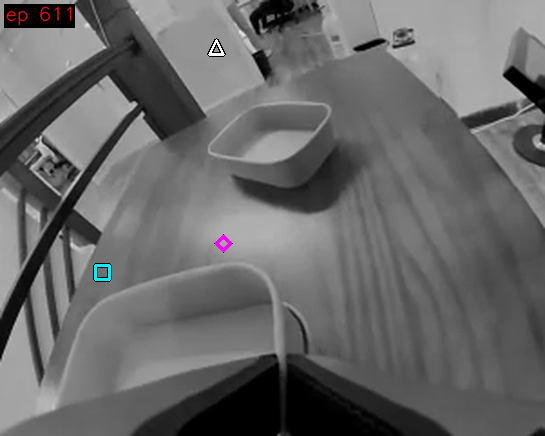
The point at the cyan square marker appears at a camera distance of 15.8 in.
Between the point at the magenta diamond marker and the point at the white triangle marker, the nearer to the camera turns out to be the point at the magenta diamond marker.
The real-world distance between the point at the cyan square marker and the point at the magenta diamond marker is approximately 9.7 in.
